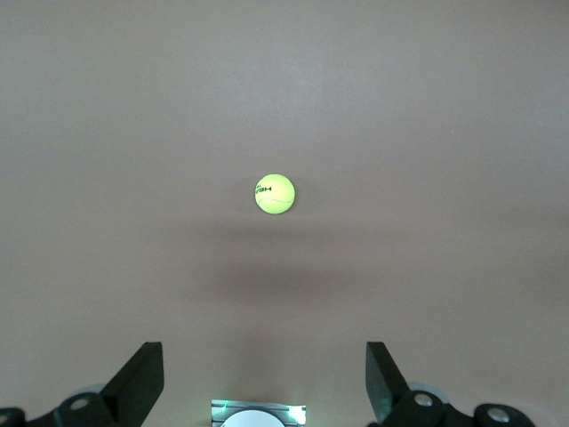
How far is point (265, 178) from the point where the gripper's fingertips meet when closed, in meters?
0.417

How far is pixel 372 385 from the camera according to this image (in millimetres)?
141

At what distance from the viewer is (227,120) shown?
1.902 ft

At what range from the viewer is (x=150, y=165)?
598mm

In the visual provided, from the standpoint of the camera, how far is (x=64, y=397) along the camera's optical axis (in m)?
0.701

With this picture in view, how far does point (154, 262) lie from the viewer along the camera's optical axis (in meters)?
0.636

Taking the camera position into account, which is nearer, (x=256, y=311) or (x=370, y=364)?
(x=370, y=364)

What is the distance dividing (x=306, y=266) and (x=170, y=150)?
315mm

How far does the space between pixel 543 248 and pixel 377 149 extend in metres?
0.355

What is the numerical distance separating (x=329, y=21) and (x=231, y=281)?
472 mm

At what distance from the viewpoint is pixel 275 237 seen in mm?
621

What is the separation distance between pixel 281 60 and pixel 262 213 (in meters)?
0.256

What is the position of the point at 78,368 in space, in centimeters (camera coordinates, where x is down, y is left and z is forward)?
(30.4, 42.0, 68.7)

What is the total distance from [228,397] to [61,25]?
0.732 m

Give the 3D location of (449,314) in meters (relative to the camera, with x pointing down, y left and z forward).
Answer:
(0.183, -0.305, 0.645)

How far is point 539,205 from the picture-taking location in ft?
1.962

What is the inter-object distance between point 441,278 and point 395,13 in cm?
45.8

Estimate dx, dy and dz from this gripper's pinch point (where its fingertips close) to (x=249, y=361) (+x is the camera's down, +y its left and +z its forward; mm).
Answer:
(221, 64, 511)

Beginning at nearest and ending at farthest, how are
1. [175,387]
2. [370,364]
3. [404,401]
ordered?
1. [404,401]
2. [370,364]
3. [175,387]

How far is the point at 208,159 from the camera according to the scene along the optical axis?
0.594 m

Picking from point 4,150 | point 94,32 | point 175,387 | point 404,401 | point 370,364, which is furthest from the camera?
point 175,387

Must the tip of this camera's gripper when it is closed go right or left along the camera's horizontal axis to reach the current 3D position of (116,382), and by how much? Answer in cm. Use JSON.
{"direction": "left", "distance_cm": 4.8}

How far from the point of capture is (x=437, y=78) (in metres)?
0.558

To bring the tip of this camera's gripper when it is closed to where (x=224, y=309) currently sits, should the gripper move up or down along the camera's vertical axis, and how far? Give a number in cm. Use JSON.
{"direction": "down", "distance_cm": 11.1}

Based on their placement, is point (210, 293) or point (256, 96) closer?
point (256, 96)

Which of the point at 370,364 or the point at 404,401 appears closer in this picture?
the point at 404,401

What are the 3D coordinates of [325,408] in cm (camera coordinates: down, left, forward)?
(38.9, -7.8, 69.5)
